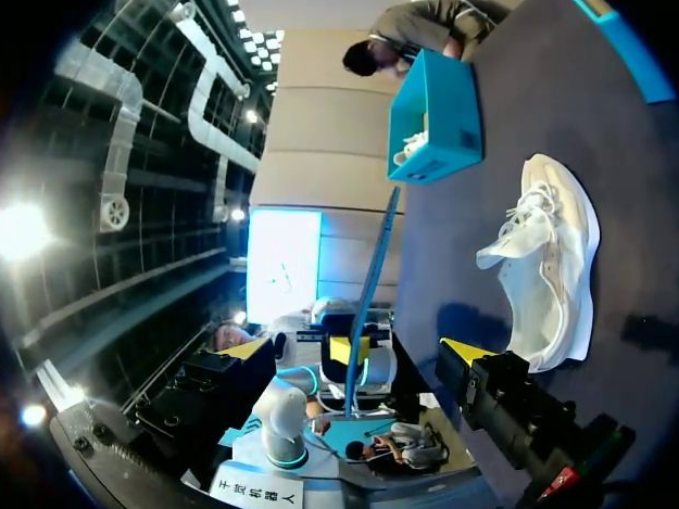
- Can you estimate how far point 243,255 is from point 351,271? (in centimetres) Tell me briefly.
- The real-world distance between point 351,271 and point 243,255 is approximately 545.5 cm.
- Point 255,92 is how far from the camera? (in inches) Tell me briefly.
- Point 255,92 is at a depth of 213.9 in.
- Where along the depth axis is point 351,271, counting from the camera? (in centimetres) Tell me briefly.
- Looking through the camera, point 351,271 is about 222.1 cm away.
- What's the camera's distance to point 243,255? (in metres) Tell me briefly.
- Looking through the camera, point 243,255 is about 6.709 m away.
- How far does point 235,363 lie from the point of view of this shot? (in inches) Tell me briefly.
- The camera is separated from point 235,363 by 2.7 in.
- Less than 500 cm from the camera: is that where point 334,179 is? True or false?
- True
